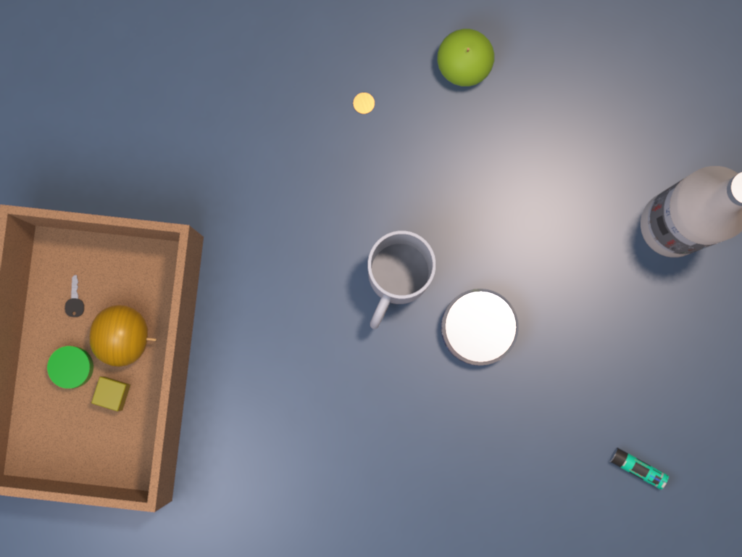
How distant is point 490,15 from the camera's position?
5.036 ft

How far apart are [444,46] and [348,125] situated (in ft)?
0.468

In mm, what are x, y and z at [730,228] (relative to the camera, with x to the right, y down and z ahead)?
(353, -49, 1308)

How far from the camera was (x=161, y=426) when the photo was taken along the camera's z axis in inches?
54.46

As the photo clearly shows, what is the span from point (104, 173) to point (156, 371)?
0.768 feet

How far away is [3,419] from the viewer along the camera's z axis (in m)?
1.469

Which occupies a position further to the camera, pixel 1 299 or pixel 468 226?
pixel 468 226

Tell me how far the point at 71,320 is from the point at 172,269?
12.8cm

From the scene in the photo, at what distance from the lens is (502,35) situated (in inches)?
60.37

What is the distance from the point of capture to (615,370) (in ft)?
4.942

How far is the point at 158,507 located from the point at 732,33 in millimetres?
836

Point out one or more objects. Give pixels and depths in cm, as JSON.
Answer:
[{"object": "block", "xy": [111, 394], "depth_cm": 147.2}, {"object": "bottle", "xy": [694, 212], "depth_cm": 131.0}]

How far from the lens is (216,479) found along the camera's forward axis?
4.917ft

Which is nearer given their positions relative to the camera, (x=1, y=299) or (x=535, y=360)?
(x=1, y=299)

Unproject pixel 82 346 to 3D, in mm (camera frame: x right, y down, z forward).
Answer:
(-326, 77, 1506)

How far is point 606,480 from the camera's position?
1498 millimetres

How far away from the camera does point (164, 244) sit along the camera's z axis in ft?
4.968
